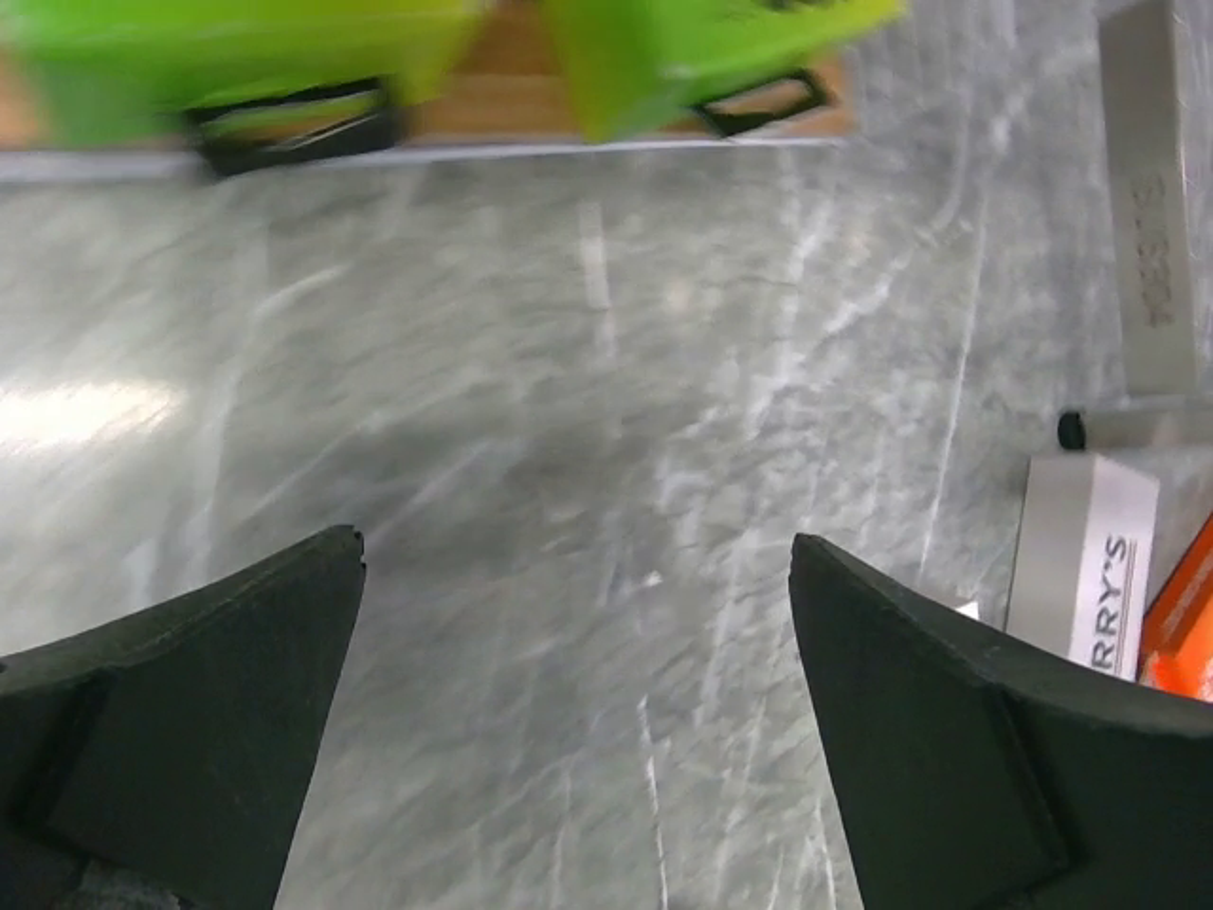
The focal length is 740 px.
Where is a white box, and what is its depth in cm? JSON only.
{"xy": [1088, 507], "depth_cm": 34.0}
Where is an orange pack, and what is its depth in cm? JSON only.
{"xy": [1177, 634], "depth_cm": 40.0}
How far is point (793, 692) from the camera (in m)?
0.300
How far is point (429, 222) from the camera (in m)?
0.231
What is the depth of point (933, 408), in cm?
33.7
